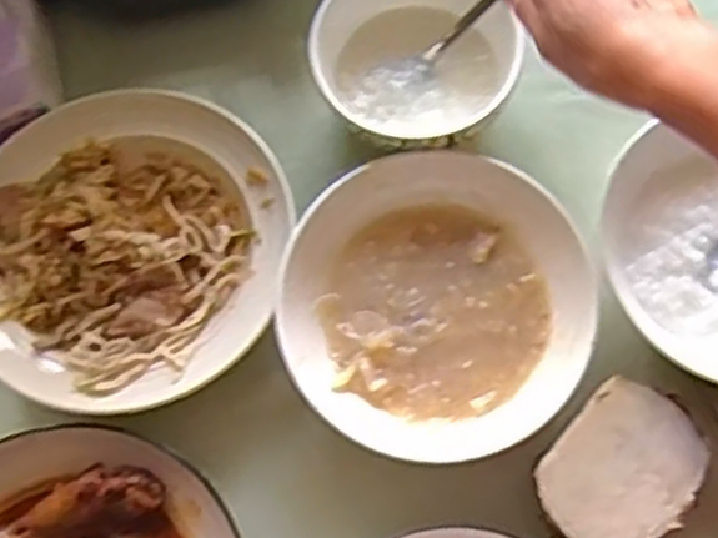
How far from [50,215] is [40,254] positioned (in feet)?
0.081

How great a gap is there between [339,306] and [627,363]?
6.77 inches

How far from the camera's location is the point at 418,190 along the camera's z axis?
578mm

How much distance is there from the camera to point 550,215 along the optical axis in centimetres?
55.5

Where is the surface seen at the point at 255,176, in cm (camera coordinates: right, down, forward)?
(-6.3, -5.7, 58.9)

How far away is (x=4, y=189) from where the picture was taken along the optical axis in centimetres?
59.8

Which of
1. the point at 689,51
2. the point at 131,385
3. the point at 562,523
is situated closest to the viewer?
the point at 689,51

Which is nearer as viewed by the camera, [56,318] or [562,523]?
[562,523]

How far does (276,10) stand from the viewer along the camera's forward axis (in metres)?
0.719

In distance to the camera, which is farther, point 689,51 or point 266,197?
point 266,197

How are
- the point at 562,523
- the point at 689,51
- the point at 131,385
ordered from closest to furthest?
the point at 689,51
the point at 562,523
the point at 131,385

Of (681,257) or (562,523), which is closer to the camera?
(562,523)

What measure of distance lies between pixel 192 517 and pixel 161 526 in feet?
0.059

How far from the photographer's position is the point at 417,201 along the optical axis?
58.0cm

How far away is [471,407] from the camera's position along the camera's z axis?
1.802 feet

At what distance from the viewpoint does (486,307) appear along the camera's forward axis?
0.570 metres

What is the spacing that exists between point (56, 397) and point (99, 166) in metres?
0.149

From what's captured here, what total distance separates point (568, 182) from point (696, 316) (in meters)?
0.113

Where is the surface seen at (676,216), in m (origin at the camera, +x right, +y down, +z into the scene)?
(0.198, -0.033, 0.580)

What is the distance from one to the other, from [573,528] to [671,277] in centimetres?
16.4

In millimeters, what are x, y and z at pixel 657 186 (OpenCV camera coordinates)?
(189, -52, 586)

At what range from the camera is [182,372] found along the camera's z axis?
0.555 meters

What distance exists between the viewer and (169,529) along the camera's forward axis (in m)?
0.551
